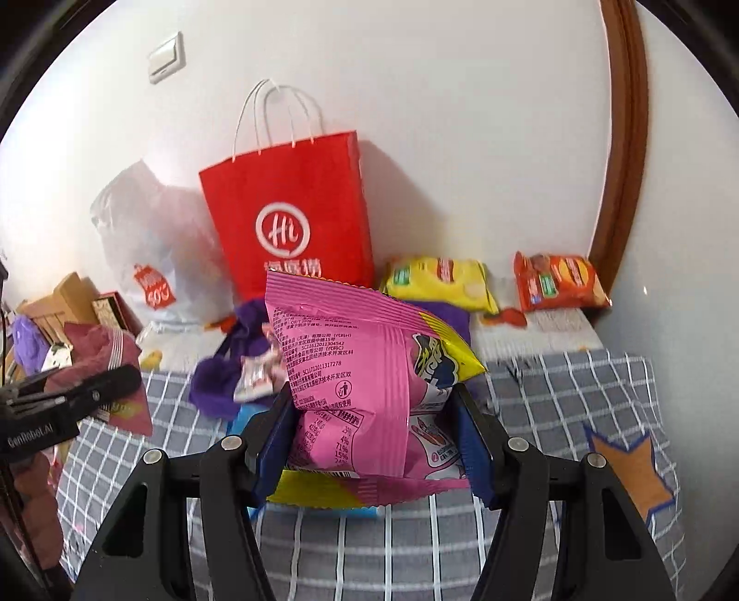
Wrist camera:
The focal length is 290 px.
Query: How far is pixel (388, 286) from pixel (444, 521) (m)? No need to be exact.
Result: 0.33 metres
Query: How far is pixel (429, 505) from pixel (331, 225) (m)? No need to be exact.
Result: 0.35 metres
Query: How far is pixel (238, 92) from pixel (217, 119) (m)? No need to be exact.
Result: 0.06 metres
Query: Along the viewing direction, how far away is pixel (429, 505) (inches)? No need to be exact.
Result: 9 inches
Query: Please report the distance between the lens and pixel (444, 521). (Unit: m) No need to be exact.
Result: 0.21 metres
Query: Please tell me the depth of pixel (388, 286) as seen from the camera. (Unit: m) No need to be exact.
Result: 0.44 metres
